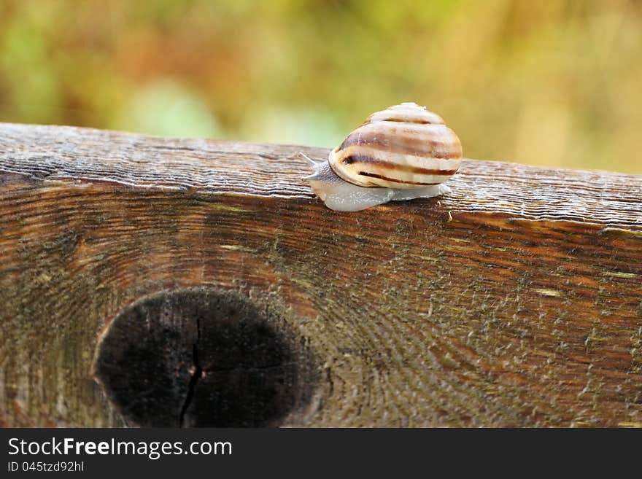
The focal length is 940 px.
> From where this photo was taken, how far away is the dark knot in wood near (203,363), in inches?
5.9 inches
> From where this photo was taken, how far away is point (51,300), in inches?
5.9 inches
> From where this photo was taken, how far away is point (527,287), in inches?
5.7 inches
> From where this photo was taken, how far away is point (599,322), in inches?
5.7 inches
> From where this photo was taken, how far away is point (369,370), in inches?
5.9 inches
